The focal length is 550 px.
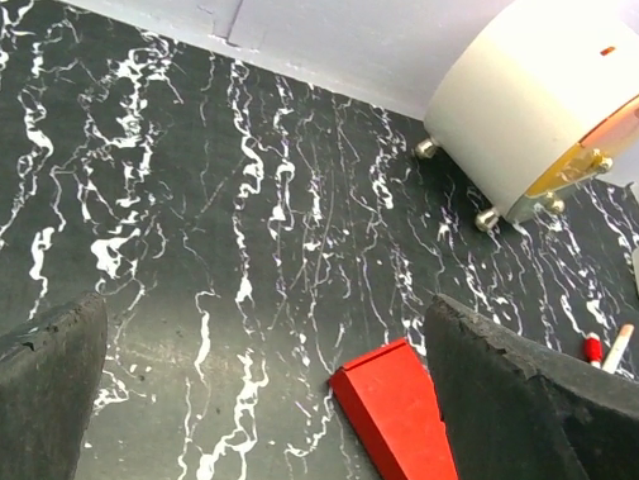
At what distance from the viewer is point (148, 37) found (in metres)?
0.654

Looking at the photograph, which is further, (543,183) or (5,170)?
(543,183)

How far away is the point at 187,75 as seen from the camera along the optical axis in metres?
0.645

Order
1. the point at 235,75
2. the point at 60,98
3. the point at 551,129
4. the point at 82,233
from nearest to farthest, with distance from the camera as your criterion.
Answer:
1. the point at 82,233
2. the point at 60,98
3. the point at 551,129
4. the point at 235,75

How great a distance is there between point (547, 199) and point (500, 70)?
0.590 ft

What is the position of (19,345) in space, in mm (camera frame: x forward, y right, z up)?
(97, -56, -20)

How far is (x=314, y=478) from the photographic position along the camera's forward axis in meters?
0.424

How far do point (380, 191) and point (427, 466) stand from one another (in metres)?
0.332

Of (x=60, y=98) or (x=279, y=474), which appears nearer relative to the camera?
(x=279, y=474)

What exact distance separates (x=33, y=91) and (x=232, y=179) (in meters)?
0.217

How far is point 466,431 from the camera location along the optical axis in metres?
0.120

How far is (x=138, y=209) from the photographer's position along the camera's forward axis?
1.628 ft

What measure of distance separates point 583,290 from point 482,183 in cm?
20.8

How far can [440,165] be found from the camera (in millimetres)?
771

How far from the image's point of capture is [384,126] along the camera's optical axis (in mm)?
768

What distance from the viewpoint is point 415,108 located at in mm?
820

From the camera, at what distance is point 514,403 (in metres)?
0.098

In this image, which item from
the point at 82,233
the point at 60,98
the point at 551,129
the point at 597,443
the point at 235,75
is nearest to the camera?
the point at 597,443

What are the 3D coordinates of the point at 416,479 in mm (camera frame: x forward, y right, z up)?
(435, 75, -187)

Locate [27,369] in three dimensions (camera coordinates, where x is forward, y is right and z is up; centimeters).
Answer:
(9.5, -5.3, -2.4)

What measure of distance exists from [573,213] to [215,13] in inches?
23.46

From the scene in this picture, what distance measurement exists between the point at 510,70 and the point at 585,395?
597mm

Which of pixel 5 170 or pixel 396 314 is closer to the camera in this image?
pixel 5 170
